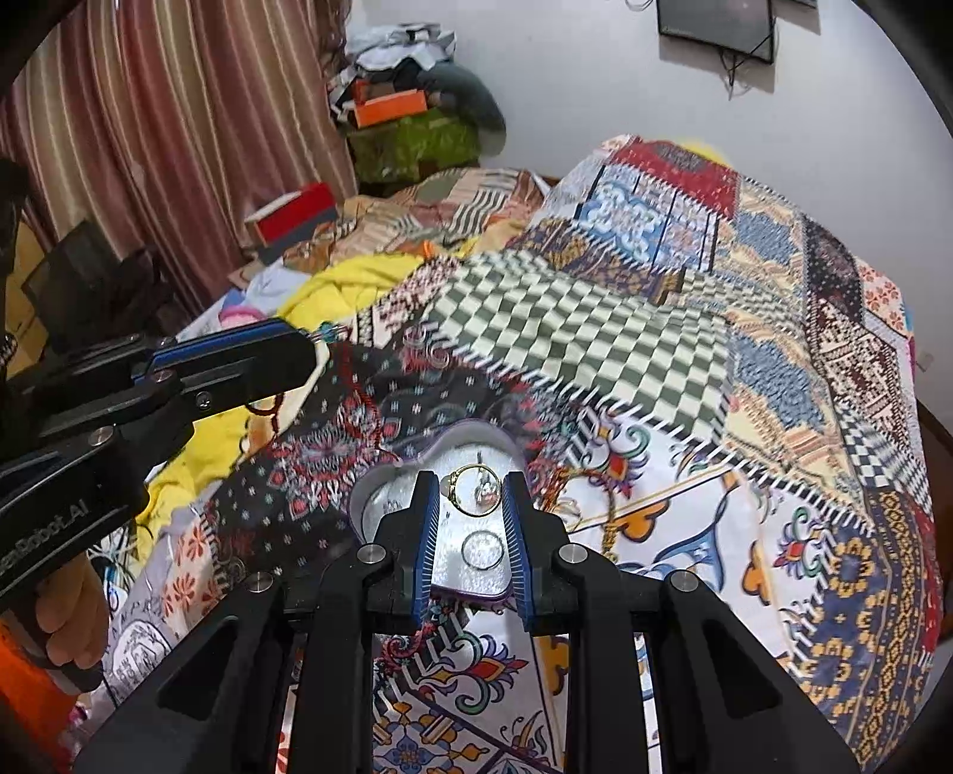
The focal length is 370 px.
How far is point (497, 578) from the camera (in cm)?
16.1
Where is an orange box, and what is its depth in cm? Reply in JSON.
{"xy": [405, 103], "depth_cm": 107.3}
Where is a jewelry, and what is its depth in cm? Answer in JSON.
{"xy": [488, 493], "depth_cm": 19.3}
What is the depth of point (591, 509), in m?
0.198
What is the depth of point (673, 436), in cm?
19.5
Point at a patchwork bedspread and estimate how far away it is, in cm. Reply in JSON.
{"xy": [696, 372], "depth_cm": 22.2}
